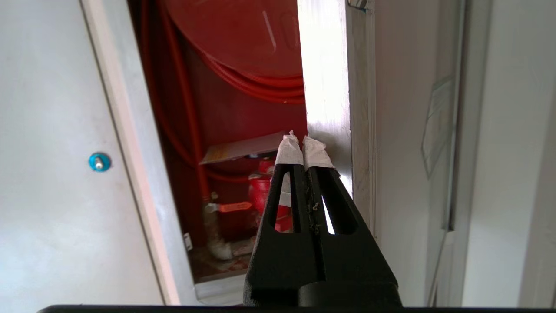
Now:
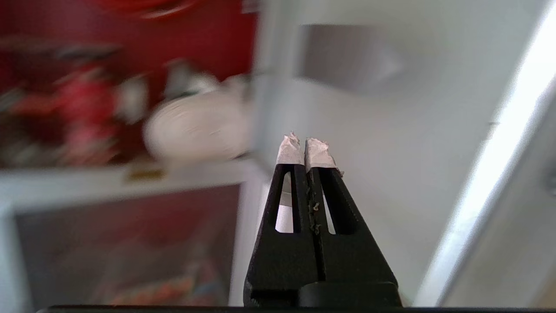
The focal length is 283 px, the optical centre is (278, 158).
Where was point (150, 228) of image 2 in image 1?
out of view
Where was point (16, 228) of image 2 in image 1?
out of view
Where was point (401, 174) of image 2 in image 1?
out of view
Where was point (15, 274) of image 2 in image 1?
out of view
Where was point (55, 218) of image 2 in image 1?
out of view
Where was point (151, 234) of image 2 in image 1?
out of view
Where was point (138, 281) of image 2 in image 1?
out of view
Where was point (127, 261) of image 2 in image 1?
out of view
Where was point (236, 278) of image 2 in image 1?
out of view
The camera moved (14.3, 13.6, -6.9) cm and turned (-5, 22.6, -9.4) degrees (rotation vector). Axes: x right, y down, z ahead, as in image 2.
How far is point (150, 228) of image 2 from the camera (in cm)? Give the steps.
In image 1: out of view, so can't triangulate
Depth ≈ 75.4 cm
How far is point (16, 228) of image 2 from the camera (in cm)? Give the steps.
In image 1: out of view, so can't triangulate
Depth ≈ 59.8 cm
